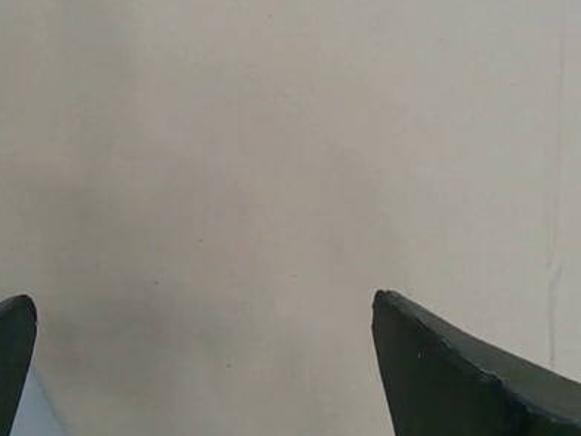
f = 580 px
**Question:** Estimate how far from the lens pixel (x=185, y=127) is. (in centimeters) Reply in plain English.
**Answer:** About 22.5cm.

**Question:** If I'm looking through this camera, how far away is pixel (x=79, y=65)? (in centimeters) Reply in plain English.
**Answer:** 21.1cm or so.

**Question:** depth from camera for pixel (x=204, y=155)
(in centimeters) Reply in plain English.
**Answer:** Somewhere near 22.7cm.

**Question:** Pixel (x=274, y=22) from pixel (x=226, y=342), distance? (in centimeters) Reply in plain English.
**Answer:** Around 13.4cm.

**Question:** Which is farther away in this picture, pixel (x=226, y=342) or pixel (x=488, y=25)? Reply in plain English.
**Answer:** Pixel (x=488, y=25) is the farther one.

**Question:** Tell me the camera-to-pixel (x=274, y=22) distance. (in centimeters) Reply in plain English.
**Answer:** Roughly 24.4cm from the viewpoint.

